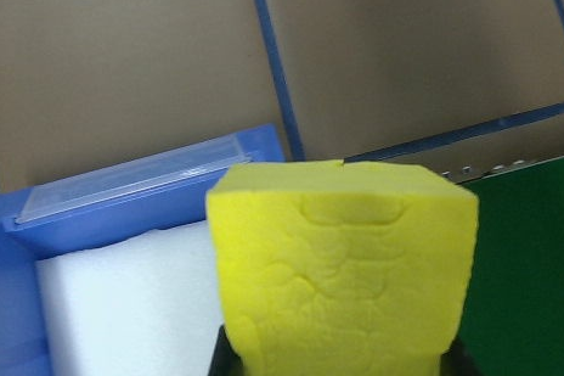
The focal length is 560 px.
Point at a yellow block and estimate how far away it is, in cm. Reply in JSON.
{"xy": [344, 261], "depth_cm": 11.6}
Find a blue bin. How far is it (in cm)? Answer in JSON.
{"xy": [28, 228], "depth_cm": 34.7}
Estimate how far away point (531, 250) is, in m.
0.351
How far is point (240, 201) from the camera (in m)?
0.114
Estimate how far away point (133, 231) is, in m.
0.381
